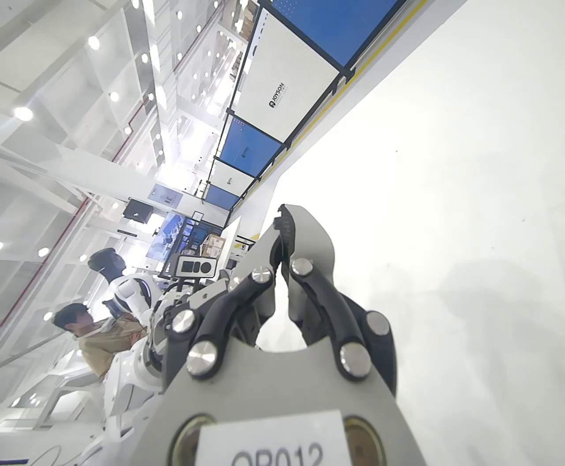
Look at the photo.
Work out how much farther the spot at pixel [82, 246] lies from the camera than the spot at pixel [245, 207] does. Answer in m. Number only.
0.81
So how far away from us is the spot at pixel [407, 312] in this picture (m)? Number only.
0.20
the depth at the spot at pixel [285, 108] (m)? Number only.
2.71
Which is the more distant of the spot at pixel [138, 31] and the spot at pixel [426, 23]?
spot at pixel [138, 31]
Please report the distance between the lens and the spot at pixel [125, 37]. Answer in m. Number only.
4.56
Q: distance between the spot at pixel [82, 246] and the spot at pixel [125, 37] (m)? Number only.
5.39
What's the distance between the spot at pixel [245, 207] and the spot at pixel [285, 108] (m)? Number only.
2.42
